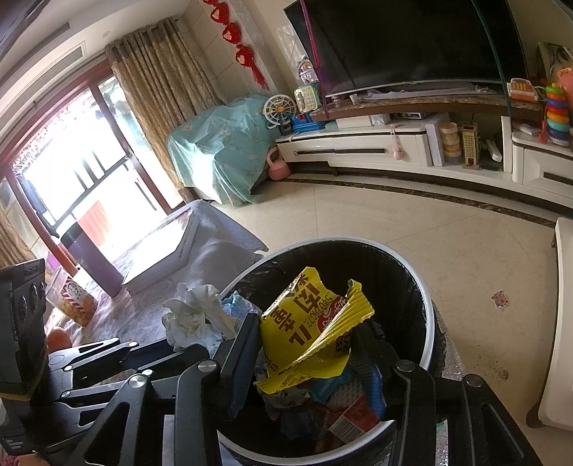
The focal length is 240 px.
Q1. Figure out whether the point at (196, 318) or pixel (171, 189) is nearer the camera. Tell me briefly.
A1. Closer: the point at (196, 318)

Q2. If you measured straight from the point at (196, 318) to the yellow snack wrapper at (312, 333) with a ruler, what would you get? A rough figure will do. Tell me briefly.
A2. About 8 centimeters apart.

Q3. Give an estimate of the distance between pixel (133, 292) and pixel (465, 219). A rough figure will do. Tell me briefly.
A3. About 108 centimeters apart.

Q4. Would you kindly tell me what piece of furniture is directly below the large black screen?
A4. A low white cabinet with a brown top

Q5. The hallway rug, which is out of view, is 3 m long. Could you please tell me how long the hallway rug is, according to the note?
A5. 3 m

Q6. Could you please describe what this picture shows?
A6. A black gripper holds a crumpled yellow wrapper over a lined trash bin in a living room, with a television, a low white cabinet and a window with curtains in the background.

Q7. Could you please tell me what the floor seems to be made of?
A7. The floor seems to be made of beige tiles.

